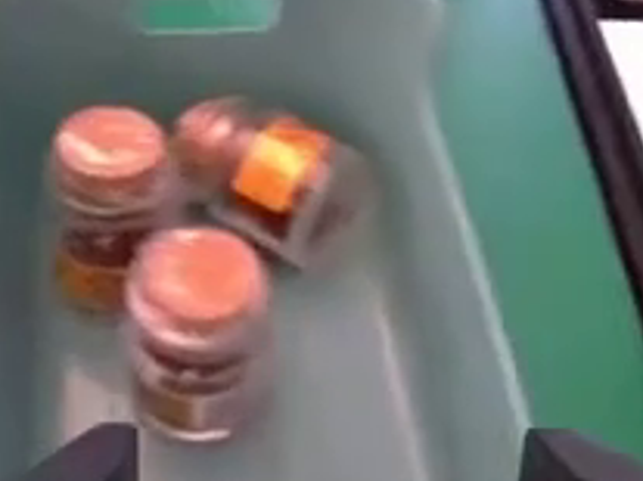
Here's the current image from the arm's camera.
**Give the 3D distance separating the spot at pixel x=343, y=401 and the spot at pixel x=234, y=128. [centimetres]**
9.3 centimeters

**What depth would a depth sensor at the camera report for the spot at pixel x=60, y=20? [centimetres]**
30.8 centimeters

**At what distance from the camera does the spot at pixel x=355, y=215 appear? [centimetres]**
35.2 centimeters

